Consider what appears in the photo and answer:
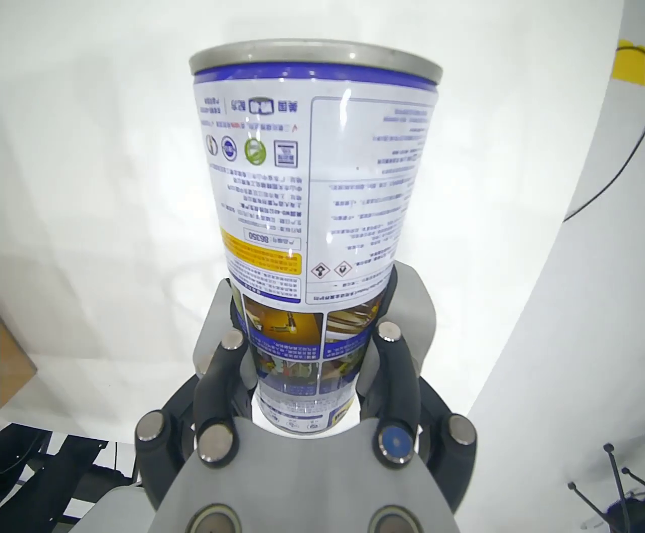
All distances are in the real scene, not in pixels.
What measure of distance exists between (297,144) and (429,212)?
128 millimetres

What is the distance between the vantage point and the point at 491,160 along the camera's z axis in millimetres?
139

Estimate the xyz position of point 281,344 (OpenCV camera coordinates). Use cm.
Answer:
(-1.3, 2.8, 8.3)

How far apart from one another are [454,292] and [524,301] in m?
0.057

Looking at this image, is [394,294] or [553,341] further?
[553,341]

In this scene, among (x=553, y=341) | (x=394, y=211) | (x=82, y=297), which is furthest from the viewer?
(x=553, y=341)

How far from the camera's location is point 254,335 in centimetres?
8.8

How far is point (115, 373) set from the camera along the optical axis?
238 mm

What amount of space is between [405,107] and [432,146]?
4.01 inches

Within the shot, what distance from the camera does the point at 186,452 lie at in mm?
71

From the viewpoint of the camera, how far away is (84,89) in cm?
12.7

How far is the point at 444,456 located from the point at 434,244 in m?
0.127

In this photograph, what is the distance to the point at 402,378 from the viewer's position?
72mm

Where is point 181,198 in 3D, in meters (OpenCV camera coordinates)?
(-0.090, -0.042, 0.156)

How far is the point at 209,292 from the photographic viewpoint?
189 mm

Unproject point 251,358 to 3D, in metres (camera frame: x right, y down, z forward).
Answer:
(-0.025, 0.036, 0.091)

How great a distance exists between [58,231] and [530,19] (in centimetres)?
32.2

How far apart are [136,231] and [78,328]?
0.426 ft

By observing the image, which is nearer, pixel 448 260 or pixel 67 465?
pixel 448 260

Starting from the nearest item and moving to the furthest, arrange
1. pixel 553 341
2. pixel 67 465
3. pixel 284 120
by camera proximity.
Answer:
pixel 284 120, pixel 67 465, pixel 553 341

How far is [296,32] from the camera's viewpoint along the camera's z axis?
4.54 inches

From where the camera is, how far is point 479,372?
21.7cm

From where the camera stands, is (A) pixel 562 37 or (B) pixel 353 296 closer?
(B) pixel 353 296
